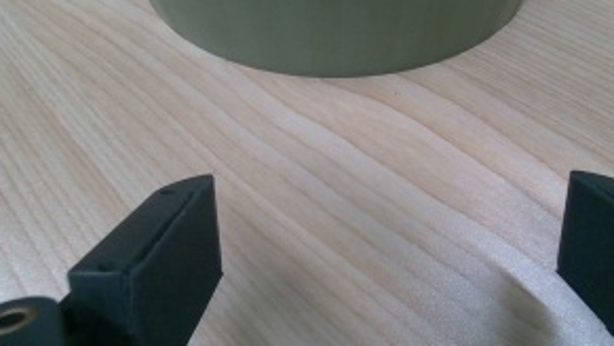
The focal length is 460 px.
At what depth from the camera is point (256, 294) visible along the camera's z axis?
114mm

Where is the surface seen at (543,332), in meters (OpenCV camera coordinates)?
(0.055, 0.037, 0.102)

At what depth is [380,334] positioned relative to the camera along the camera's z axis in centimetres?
10.6

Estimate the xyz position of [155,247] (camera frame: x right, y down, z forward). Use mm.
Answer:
(-22, 11, 68)

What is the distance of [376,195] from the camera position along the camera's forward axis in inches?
4.97

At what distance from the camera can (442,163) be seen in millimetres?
130

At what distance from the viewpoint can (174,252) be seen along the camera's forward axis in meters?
0.073

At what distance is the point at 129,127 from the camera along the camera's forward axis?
0.147 meters

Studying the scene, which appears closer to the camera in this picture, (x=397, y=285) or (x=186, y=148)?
(x=397, y=285)

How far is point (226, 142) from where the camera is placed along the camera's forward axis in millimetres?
141

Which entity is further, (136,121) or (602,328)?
(136,121)

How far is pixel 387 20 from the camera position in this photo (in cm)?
13.2

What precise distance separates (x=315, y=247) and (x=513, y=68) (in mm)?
92

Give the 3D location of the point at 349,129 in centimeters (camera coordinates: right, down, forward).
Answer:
(1.3, -1.3, 14.0)

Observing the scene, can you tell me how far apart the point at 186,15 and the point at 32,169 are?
0.066 m

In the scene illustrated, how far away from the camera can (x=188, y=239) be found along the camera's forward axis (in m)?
0.079

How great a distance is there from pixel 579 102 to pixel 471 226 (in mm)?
60

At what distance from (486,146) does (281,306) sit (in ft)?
0.244

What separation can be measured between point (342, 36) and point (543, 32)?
78mm

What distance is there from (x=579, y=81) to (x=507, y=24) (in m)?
0.034

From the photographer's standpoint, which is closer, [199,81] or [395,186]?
[395,186]

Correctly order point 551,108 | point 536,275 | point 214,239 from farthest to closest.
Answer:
point 551,108
point 536,275
point 214,239

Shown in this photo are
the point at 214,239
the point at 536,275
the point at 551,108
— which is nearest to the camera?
the point at 214,239
